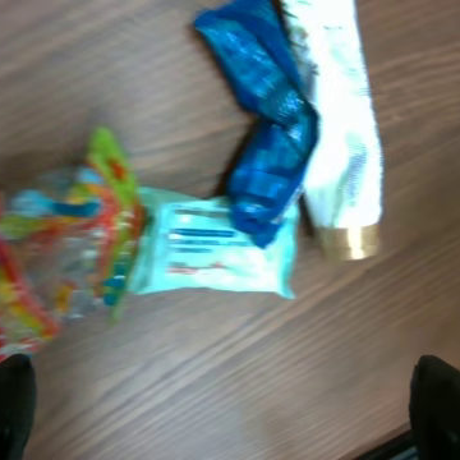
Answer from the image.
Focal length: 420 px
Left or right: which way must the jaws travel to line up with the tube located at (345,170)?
right

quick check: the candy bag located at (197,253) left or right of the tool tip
left

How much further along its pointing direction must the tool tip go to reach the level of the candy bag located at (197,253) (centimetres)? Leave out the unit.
19.2

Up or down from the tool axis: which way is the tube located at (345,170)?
down

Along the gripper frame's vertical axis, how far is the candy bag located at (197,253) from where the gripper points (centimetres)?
7.4 down

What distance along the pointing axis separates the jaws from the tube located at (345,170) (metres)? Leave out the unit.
0.224

